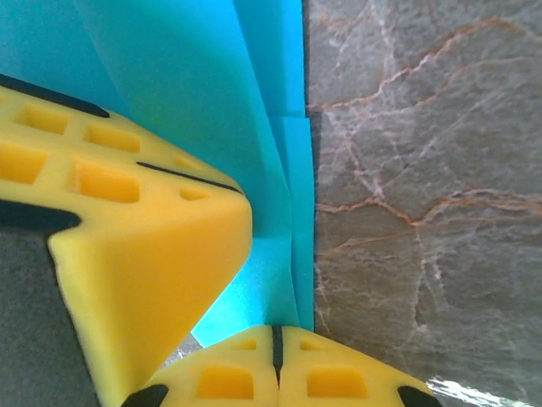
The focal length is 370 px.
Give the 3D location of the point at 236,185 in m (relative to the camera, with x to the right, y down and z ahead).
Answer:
(-0.007, -0.004, 0.076)

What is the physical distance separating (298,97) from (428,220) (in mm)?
32

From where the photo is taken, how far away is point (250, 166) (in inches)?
2.93

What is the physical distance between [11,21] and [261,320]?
90 mm

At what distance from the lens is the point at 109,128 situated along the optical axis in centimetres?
7.5

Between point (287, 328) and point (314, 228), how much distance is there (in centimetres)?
2.6

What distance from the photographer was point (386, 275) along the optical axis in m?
0.073

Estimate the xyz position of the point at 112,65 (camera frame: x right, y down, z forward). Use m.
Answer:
(-0.034, -0.029, 0.079)

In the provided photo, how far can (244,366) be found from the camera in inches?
2.79

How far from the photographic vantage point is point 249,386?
2.81 inches

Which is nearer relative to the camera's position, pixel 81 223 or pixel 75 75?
pixel 81 223

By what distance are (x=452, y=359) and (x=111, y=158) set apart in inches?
2.99

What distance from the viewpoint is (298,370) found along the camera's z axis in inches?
2.69

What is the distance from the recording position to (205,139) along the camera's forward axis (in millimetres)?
77

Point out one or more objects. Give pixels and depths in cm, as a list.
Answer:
- paper [204,83]: 7.2 cm

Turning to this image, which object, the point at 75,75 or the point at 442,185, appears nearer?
the point at 442,185

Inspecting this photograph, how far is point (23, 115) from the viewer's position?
0.066 m
